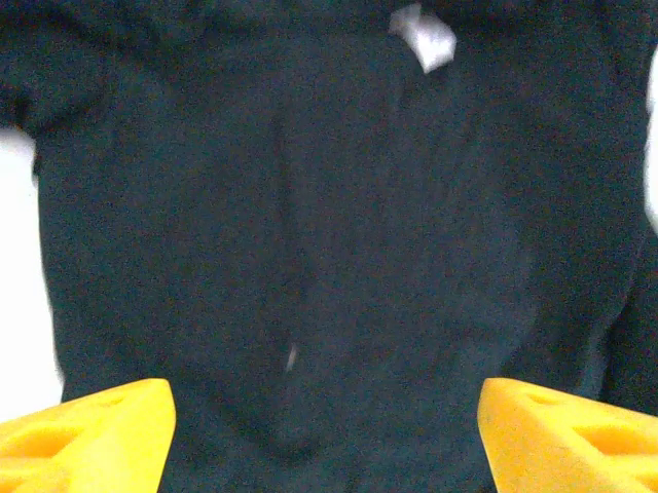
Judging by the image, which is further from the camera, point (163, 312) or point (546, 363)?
point (546, 363)

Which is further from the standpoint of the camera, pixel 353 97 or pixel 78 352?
pixel 353 97

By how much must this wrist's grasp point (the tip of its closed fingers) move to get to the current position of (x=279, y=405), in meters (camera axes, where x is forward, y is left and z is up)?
(0.152, 0.028, -0.061)

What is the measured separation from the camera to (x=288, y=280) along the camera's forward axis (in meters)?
0.26

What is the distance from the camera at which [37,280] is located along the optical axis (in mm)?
233

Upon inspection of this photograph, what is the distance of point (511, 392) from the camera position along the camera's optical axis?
0.08 metres

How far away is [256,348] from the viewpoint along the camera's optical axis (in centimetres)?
24.8

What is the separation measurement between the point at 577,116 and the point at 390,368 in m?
0.25

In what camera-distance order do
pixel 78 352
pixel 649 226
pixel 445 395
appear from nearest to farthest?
pixel 78 352, pixel 445 395, pixel 649 226

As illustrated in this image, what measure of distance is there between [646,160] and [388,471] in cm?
31.6

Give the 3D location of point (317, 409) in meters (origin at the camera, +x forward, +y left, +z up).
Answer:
(0.249, 0.004, -0.100)

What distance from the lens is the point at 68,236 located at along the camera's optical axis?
23.9cm

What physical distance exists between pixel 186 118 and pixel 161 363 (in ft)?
0.51

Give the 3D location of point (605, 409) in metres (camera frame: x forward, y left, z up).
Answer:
(0.072, -0.051, -0.029)

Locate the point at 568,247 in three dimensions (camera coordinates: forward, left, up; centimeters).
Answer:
(30.1, -18.4, 0.1)

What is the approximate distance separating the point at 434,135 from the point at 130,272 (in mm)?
227

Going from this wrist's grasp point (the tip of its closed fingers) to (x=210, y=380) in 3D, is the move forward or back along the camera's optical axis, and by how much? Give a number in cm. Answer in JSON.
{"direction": "forward", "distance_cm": 14.8}

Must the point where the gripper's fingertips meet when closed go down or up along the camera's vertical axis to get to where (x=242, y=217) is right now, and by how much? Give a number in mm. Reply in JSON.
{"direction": "up", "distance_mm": 55}

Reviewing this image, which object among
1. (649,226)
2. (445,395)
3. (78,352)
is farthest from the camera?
(649,226)

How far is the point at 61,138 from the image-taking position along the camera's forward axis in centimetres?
24.5

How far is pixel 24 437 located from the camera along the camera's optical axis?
0.07 m

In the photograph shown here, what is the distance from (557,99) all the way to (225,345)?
1.028ft

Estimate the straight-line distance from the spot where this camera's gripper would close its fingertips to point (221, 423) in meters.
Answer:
0.17

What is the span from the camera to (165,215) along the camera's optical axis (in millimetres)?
251

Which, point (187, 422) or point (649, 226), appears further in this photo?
point (649, 226)

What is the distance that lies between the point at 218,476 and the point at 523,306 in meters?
0.23

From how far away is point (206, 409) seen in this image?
0.24 metres
